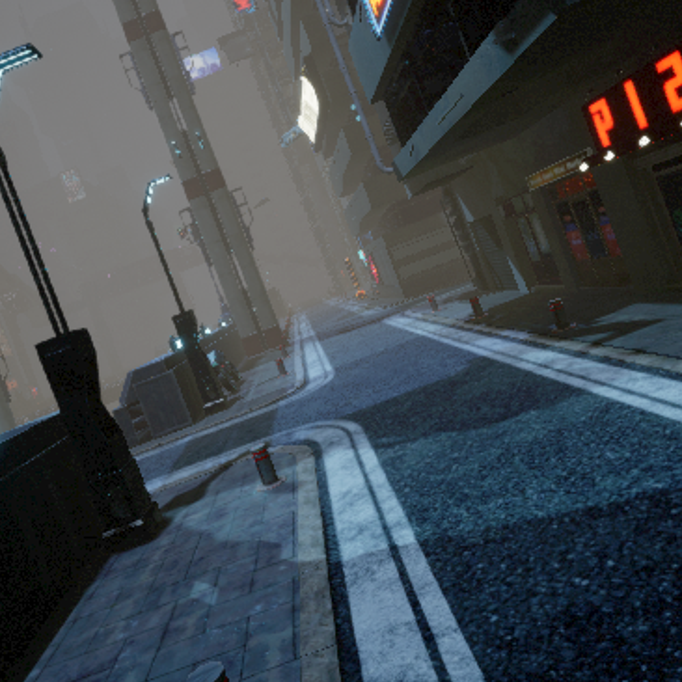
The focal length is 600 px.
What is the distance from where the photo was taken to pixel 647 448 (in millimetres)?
5797

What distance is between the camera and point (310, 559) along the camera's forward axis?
19.1 feet

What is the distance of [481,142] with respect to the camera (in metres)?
13.1

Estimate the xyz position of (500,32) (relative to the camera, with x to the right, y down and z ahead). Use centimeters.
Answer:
(183, -363, 697)

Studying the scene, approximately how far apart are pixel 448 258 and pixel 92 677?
28411mm

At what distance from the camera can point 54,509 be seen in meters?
7.53

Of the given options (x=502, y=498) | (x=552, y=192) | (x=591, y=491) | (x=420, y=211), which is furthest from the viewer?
(x=420, y=211)

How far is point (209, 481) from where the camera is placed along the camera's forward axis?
32.7 feet

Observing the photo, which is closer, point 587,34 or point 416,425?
point 587,34

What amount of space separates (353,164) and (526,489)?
30.3 metres

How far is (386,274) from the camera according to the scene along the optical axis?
34.2m

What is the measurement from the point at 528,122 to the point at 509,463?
28.9 feet

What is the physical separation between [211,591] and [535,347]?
7.51 meters

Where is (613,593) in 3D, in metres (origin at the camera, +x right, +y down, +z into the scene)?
(1.67, 1.55, 4.02)

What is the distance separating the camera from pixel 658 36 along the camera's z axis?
29.1 ft

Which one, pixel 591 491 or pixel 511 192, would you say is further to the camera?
pixel 511 192

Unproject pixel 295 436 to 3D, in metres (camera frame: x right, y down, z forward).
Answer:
(-0.88, 1.71, 10.93)

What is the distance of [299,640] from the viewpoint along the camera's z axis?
464 cm

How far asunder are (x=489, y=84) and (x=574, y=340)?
4695 millimetres

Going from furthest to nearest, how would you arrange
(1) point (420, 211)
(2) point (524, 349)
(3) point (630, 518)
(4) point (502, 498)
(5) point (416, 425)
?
1. (1) point (420, 211)
2. (2) point (524, 349)
3. (5) point (416, 425)
4. (4) point (502, 498)
5. (3) point (630, 518)

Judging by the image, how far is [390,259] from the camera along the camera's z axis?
31.2 meters

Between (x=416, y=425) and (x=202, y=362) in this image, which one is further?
(x=202, y=362)

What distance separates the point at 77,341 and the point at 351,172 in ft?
100
